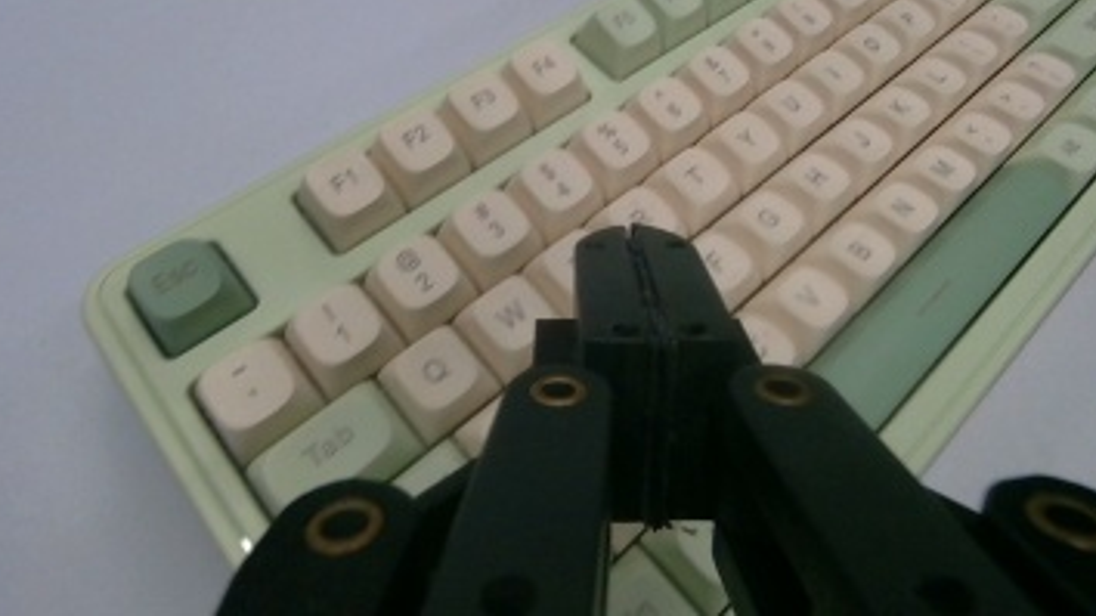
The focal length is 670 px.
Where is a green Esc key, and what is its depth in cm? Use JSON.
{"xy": [190, 295], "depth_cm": 13.0}
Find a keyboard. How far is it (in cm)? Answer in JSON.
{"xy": [883, 97], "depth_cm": 18.2}
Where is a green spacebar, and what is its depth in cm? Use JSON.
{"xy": [893, 345], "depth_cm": 14.3}
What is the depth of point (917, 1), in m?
0.20
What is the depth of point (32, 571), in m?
0.14
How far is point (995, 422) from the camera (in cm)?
16.4
